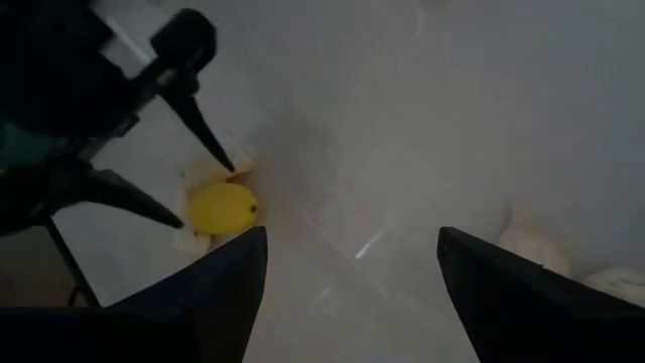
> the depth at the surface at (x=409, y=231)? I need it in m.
0.267 meters.
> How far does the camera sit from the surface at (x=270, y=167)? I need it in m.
Roughly 0.325 meters from the viewpoint.
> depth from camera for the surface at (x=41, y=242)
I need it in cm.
About 43.8 centimeters from the camera.
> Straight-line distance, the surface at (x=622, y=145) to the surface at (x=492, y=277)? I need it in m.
They're about 0.227 meters apart.
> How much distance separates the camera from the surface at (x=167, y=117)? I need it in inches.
I'd say 15.3 inches.
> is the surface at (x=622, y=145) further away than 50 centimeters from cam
Nope
